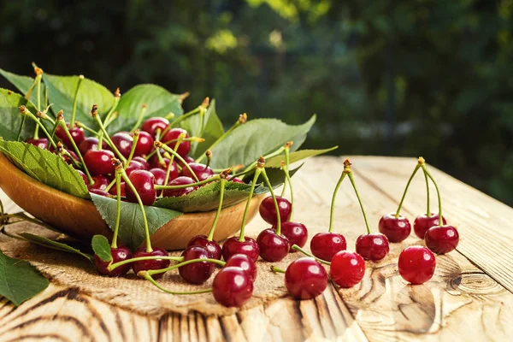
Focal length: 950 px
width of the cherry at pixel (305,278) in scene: 20 mm
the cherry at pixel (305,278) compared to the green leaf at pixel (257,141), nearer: the cherry
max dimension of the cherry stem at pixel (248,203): 39 mm
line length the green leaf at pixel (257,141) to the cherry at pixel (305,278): 151 mm
